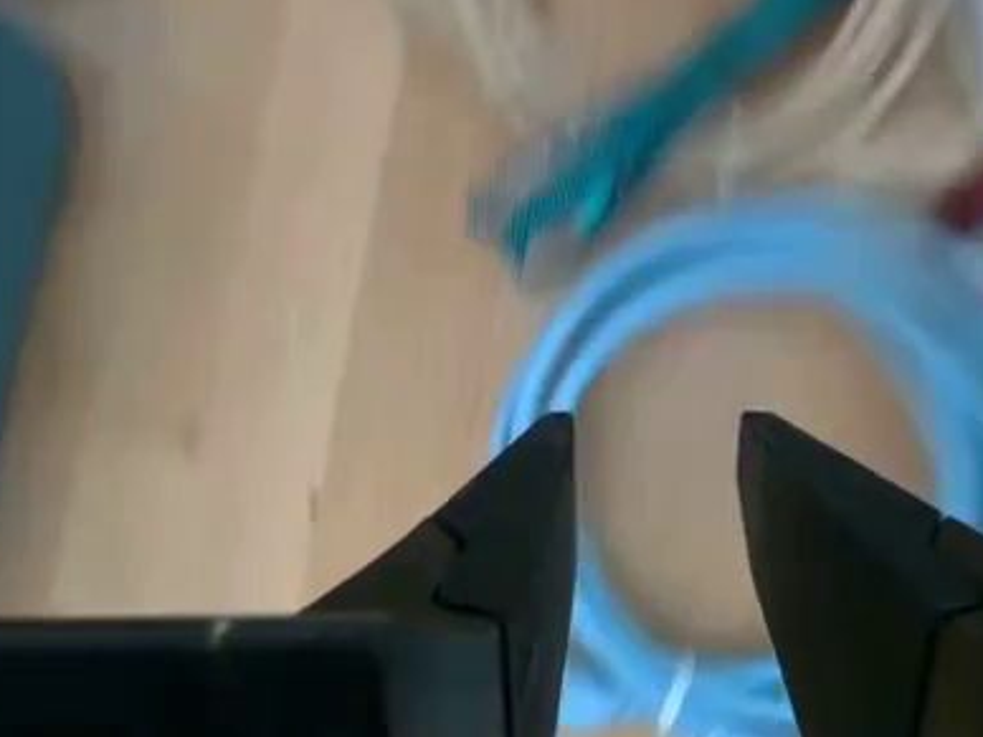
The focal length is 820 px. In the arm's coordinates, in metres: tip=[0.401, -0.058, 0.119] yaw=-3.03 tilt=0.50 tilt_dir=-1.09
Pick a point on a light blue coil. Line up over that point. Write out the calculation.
Light blue coil: at (773, 340)
Where the gripper would land: (703, 415)
Gap right in the picture ≈ 0.020 m
Gap up in the picture ≈ 0.021 m
Picture right, in the arm's axes = (cos(yaw), sin(yaw)) = (cos(-3.03), sin(-3.03)) = (-0.994, -0.111)
Picture up, in the arm's axes = (-sin(yaw), cos(yaw)) = (0.111, -0.994)
Move = gap right · picture right + gap up · picture up = 0.020 · (-0.994, -0.111) + 0.021 · (0.111, -0.994) = (-0.018, -0.023) m
Goal = tip + move = (0.401, -0.058) + (-0.018, -0.023) = (0.383, -0.081) m
Length of the move = √((-0.018)² + (-0.023)²) = 0.029 m
Lined up before the move (within 0.02 m)? 0.029 ≥ 0.02, so no
